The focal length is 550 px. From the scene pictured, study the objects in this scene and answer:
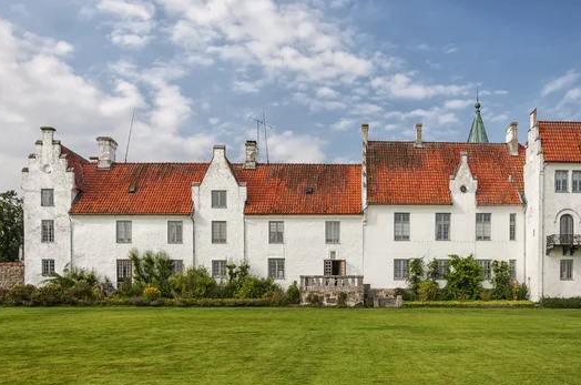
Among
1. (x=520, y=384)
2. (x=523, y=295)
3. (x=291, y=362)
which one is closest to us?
(x=520, y=384)

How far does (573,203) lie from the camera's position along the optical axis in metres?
34.0

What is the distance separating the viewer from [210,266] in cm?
3659

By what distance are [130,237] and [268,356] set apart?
25134 mm

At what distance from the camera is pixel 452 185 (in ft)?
119

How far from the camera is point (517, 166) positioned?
37797 mm

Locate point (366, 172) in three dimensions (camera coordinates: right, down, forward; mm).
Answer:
(5142, -1346, 37406)

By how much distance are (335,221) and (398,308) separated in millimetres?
8436

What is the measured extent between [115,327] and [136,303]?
1248 centimetres

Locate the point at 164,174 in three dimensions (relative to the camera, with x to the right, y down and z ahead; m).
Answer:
(-8.92, -1.25, 39.50)

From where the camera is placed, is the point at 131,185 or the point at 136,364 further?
the point at 131,185

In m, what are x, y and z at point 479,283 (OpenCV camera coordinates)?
(12.04, 5.79, 34.91)

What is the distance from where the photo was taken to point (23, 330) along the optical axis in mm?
19054

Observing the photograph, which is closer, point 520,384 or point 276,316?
point 520,384

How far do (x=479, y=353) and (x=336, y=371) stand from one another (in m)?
4.59

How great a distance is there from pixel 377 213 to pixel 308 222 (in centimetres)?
456

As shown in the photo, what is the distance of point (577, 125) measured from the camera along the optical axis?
35.4 meters

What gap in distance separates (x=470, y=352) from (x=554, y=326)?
8029 millimetres

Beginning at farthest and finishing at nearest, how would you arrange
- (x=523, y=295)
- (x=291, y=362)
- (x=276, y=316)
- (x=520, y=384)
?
(x=523, y=295), (x=276, y=316), (x=291, y=362), (x=520, y=384)

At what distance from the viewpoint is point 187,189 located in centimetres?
3819

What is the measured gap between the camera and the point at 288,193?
3783 centimetres

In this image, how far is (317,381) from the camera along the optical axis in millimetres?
11240

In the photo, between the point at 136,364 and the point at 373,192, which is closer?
the point at 136,364
